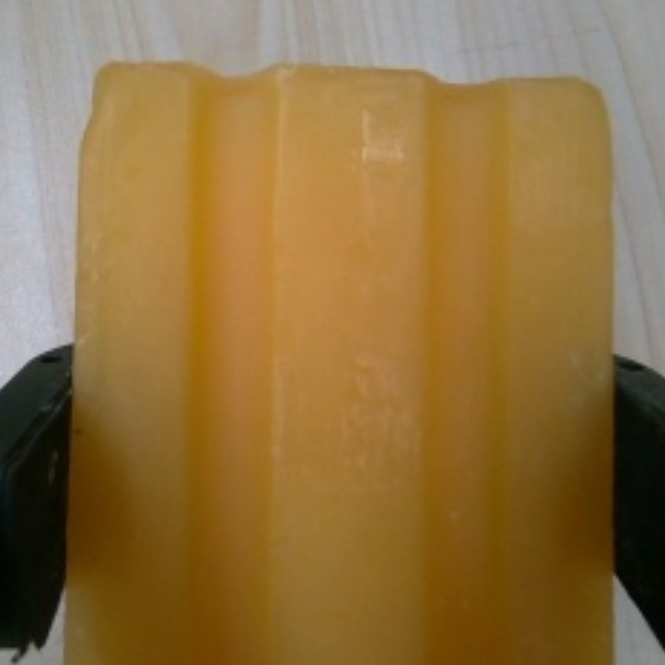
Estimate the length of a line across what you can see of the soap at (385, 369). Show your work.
Physical size ~ 6.4 cm
Endpoints: (76, 369), (608, 369)
Size in pixels = 608 - 76 = 532 px
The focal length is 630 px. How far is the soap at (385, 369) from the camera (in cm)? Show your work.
Distance from the camera = focal length * physical size / size in pixels = 630 * 6.4 / 532 = 7.6 cm
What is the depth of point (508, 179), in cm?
7.6
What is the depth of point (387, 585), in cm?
7.2
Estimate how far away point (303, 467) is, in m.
0.073
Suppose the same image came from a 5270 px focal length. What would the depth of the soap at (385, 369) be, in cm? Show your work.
Distance from the camera = focal length * physical size / size in pixels = 5270 * 6.4 / 532 = 63.4 cm
